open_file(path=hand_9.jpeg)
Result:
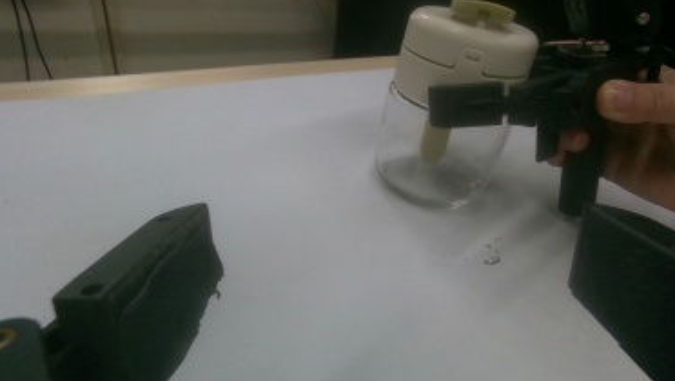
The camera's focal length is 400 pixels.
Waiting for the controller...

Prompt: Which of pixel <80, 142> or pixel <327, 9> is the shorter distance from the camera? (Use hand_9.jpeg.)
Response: pixel <80, 142>

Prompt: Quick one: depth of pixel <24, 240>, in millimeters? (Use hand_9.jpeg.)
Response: 197 millimeters

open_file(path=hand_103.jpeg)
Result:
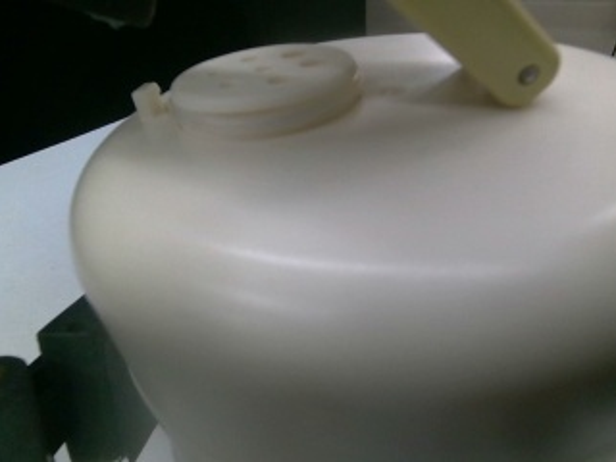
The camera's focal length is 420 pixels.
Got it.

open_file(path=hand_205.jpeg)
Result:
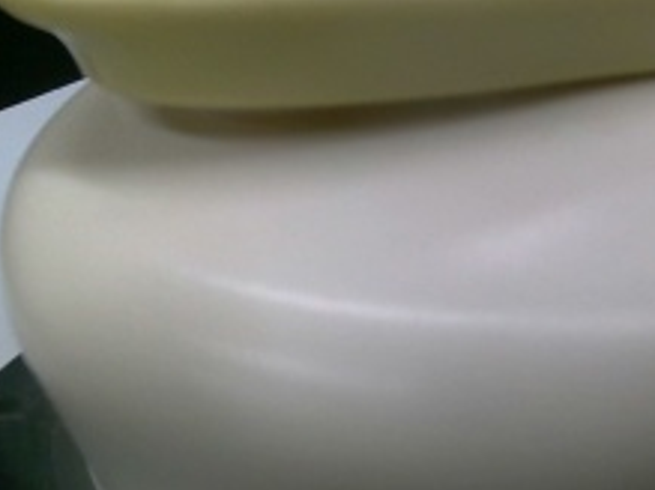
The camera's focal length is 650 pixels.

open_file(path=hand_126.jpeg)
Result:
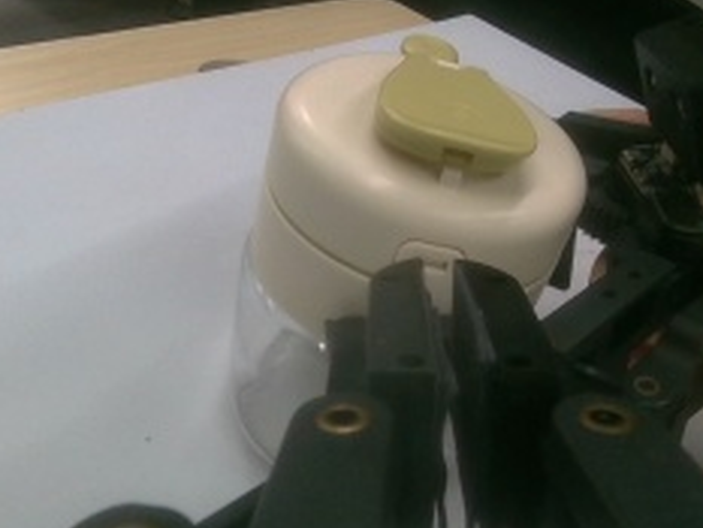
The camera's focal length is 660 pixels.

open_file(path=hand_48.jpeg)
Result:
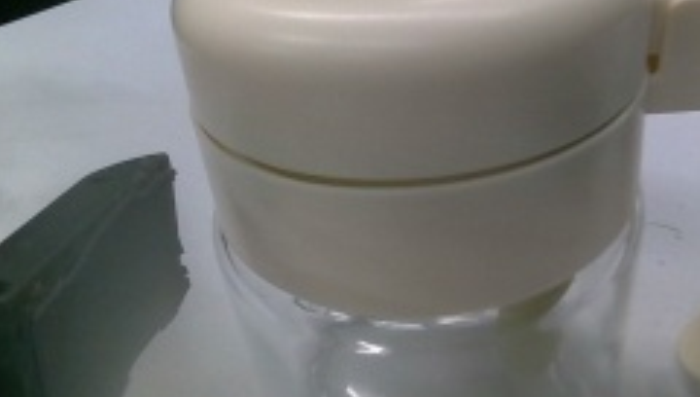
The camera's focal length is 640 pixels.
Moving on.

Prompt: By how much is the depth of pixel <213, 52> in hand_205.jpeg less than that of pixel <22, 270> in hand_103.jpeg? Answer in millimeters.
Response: 175 millimeters

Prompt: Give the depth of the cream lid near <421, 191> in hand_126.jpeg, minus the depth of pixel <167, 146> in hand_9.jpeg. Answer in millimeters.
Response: -153 millimeters

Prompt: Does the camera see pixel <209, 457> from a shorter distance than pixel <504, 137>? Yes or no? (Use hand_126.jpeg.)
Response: no

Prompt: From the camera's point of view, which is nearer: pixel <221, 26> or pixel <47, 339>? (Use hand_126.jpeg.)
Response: pixel <47, 339>

